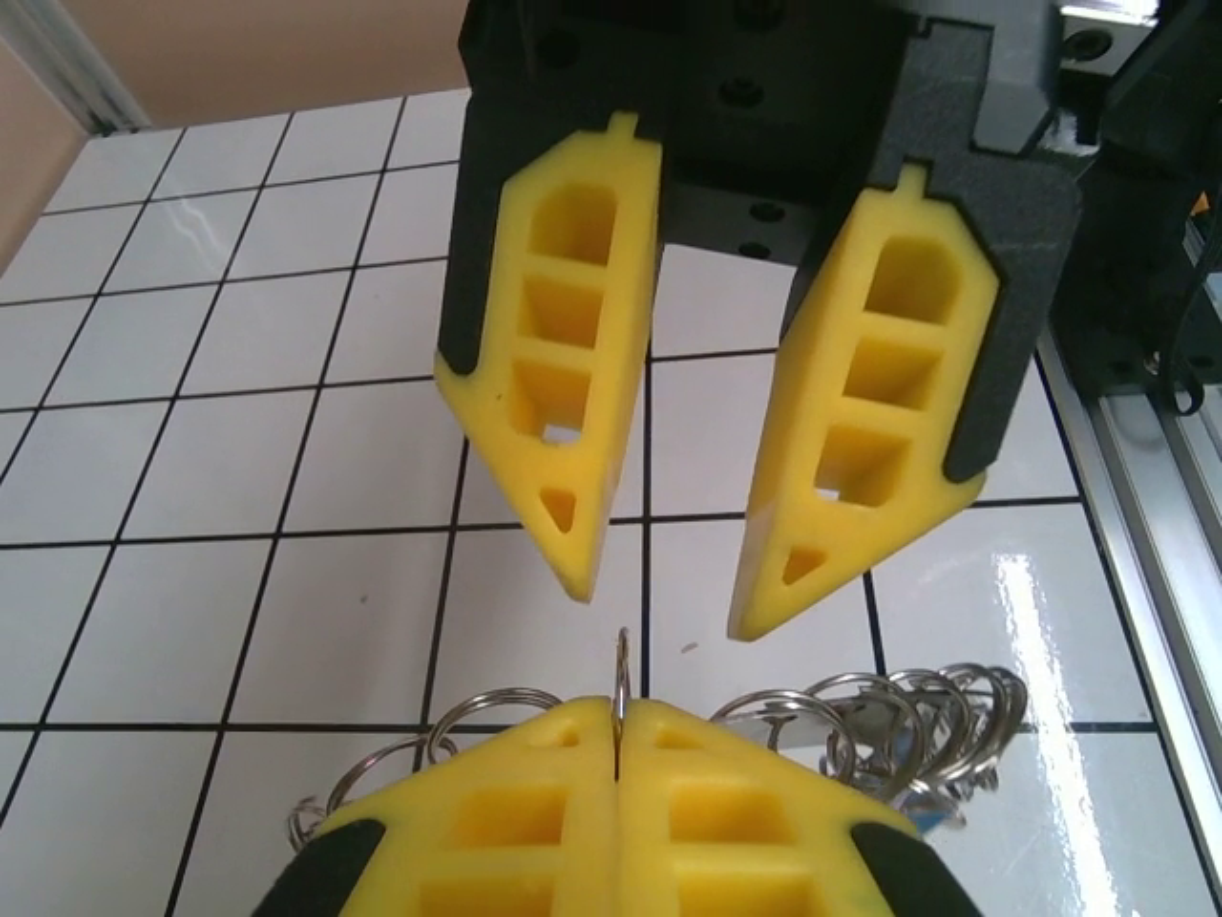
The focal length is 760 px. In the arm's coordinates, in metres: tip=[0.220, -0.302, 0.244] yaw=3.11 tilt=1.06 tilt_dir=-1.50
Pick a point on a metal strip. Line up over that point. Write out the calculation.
Metal strip: pixel (1159, 558)
Spot straight below the gripper: (720, 889)
Error right in the image ≈ 0.196 m
Error up in the image ≈ 0.121 m
Image right, in the arm's axes = (cos(yaw), sin(yaw)) = (cos(3.11), sin(3.11)) = (-1.000, 0.032)
Image up, in the arm's axes = (-sin(yaw), cos(yaw)) = (-0.032, -1.000)
Move = error right × image right + error up × image up = 0.196 × (-1.000, 0.032) + 0.121 × (-0.032, -1.000) = (-0.200, -0.115) m
New position = tip + move = (0.220, -0.302) + (-0.200, -0.115) = (0.020, -0.417) m
Length of the move = √((-0.200)² + (-0.115)²) = 0.231 m
Lined up to begin with (within 0.02 m)? 0.231 ≥ 0.02, so no
